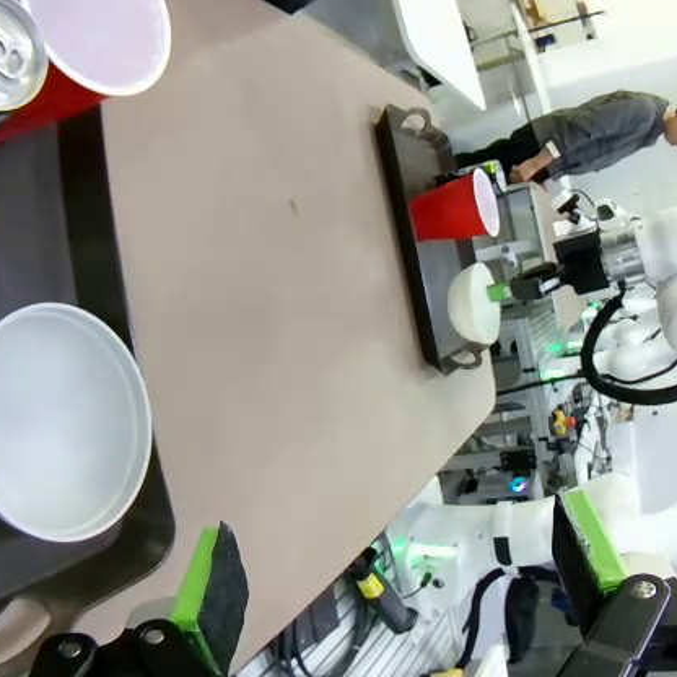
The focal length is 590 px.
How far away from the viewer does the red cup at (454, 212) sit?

Somewhere near 813 mm.

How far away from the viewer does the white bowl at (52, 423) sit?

Somewhere near 294 mm.

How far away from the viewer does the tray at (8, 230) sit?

Somewhere near 298 mm.

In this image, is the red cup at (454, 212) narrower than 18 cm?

Yes

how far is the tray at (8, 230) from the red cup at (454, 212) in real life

It comes to 620 mm.

